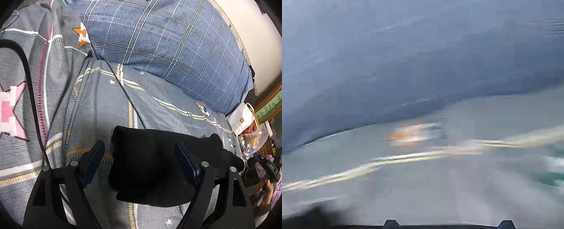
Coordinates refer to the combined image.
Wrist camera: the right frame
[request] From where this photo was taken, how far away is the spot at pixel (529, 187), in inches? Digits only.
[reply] 10.7
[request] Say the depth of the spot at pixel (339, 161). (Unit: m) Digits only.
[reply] 0.453
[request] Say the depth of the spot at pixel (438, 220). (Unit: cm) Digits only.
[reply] 27.9
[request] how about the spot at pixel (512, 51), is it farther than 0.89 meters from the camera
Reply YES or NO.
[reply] NO
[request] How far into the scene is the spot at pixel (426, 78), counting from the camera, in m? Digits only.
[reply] 0.492
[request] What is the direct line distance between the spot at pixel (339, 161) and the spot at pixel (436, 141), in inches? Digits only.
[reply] 7.5
